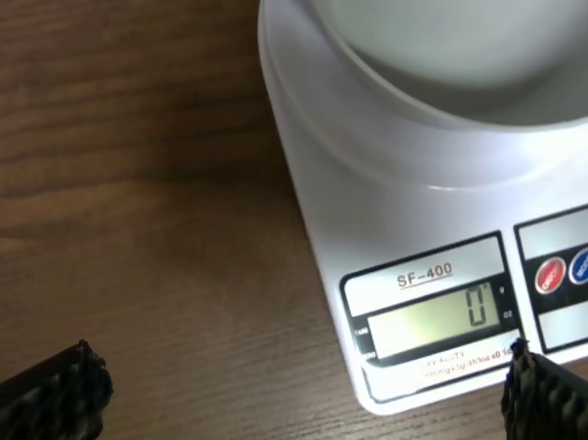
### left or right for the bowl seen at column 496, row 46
It's right for the bowl seen at column 496, row 46.

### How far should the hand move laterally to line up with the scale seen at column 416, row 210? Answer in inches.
Approximately 1.7 in to the right.

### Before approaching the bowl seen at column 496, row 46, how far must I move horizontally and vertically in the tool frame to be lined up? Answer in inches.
It's 2.7 in to the right and 2.3 in up in the gripper's frame.

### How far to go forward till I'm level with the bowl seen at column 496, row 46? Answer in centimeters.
10.3 cm along the approach axis.

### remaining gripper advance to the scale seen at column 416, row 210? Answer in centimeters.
I'd say 8.7 cm.

